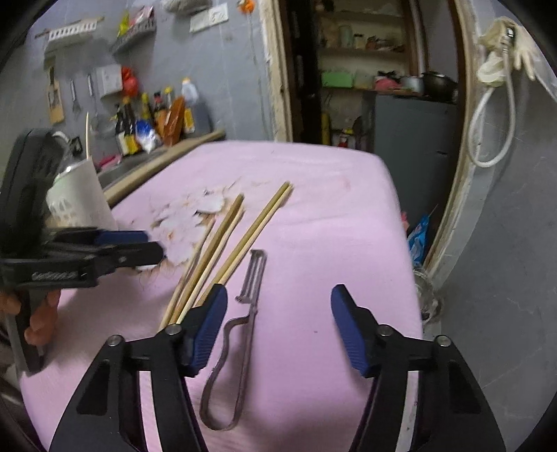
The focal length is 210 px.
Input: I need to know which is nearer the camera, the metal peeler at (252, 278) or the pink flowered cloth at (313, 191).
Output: The nearer one is the metal peeler.
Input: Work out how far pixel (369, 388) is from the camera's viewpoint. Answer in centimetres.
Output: It's 9.3 centimetres away.
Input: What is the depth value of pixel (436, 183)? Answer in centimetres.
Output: About 89.8 centimetres.
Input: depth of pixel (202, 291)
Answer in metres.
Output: It's 0.172 metres away.
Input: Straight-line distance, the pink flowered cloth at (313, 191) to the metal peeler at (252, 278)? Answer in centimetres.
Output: roughly 15.7 centimetres
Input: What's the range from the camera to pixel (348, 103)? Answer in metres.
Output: Approximately 1.563 metres.
